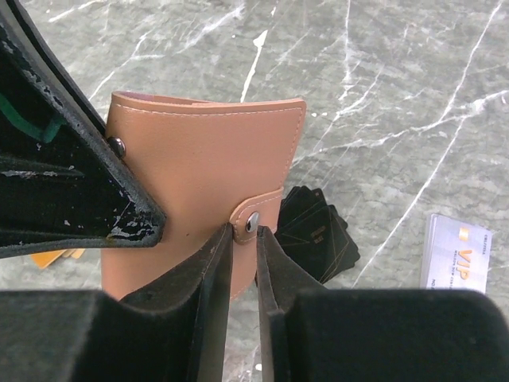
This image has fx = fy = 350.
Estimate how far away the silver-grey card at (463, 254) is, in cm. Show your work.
Actual span: about 5.9 cm
Endpoints: (423, 250), (489, 258)
Span in the image = sqrt((489 - 423)^2 + (258 - 250)^2) = 66 px
Distance = focal length * actual span / span in the image = 350 * 5.9 / 66 = 31.3 cm
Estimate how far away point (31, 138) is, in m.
0.087
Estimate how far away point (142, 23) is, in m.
0.330
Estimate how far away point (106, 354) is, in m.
0.036
